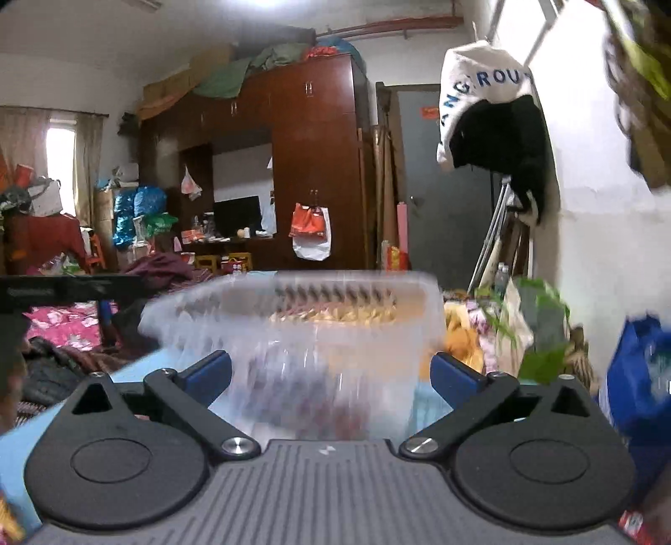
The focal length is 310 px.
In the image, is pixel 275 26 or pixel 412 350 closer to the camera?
pixel 412 350

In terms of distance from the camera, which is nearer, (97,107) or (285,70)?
(285,70)

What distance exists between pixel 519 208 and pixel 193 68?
3.393m

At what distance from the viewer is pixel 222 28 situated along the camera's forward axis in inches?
94.94

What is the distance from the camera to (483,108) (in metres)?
1.013

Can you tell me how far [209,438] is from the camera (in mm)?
58

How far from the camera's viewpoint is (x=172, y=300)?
318 millimetres

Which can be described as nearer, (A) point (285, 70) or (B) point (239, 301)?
(B) point (239, 301)

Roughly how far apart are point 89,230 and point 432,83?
3953 millimetres

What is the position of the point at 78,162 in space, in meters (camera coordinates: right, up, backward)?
(-3.023, 1.396, -2.600)

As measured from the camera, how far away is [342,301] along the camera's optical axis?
381 mm

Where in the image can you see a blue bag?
[641,369]

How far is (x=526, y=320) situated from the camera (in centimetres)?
63.9

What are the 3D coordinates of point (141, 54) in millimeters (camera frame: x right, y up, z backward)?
(-2306, 2729, -2496)

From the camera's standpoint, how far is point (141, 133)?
3001 millimetres

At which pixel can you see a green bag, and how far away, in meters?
(537, 329), 0.617 meters

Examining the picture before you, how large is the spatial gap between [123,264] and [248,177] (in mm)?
1677

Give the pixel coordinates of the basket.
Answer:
(302, 327)

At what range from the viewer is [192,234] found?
3.040 meters

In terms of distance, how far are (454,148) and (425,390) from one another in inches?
42.39
